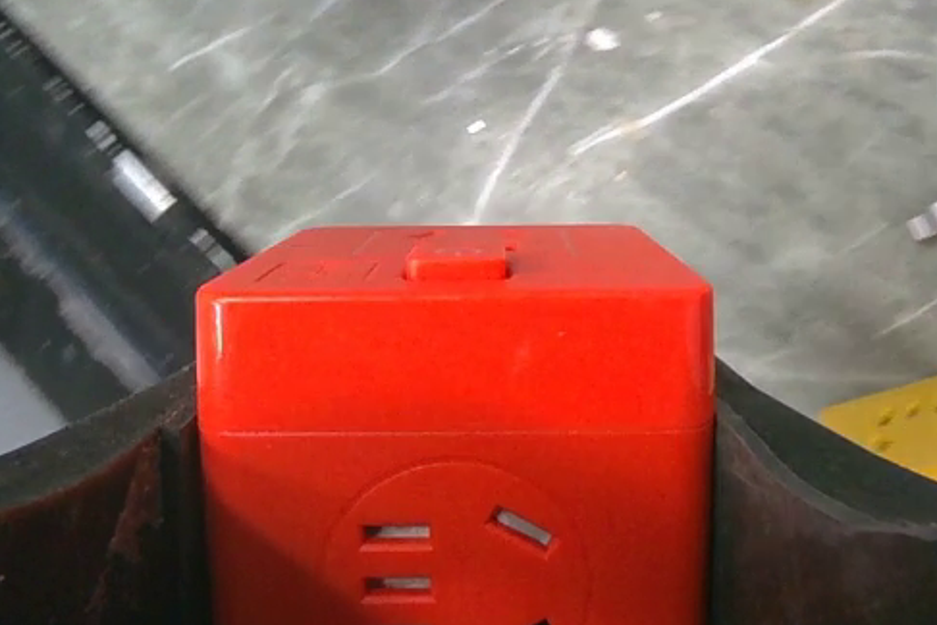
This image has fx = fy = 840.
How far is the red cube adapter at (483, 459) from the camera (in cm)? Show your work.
Actual size ≈ 5.5 cm
Opposite edges: (203, 459), (710, 459)
Apparent size = 710 − 203 = 507 px
Distance = focal length × actual size / apparent size = 840 × 5.5 / 507 = 9.1 cm
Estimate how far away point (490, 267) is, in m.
0.096
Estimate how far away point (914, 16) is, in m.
0.198
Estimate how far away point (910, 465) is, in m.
0.163
